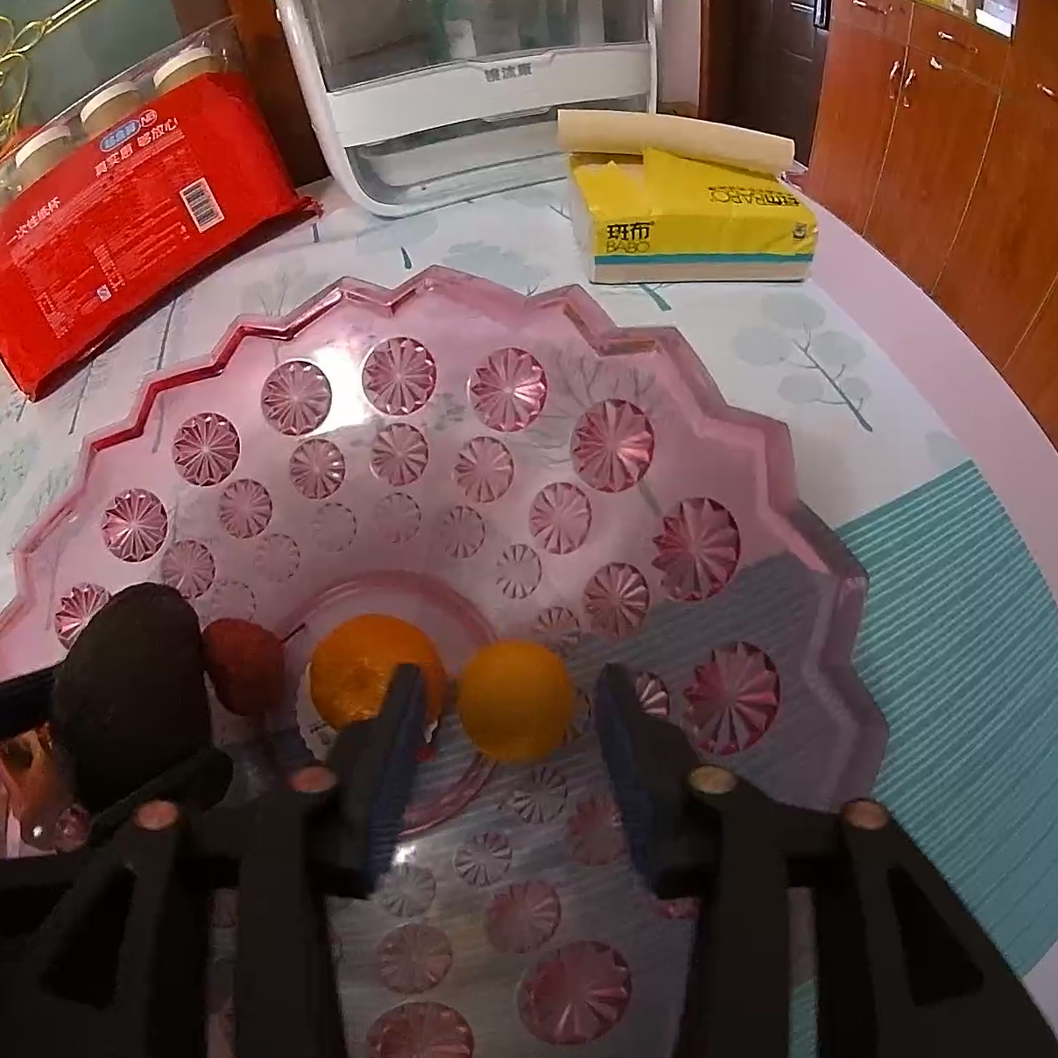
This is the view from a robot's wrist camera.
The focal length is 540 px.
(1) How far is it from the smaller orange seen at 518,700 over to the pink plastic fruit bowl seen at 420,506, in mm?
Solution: Estimated: 88 mm.
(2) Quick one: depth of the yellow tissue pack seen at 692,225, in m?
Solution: Depth: 0.234 m.
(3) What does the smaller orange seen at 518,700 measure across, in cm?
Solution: Probably around 3.4 cm.
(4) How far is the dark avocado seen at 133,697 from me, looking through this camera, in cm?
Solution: It's roughly 11.6 cm from the lens.
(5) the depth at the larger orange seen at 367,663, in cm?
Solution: Looks like 14.2 cm.
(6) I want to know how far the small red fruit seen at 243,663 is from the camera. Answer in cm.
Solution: 15.8 cm or so.
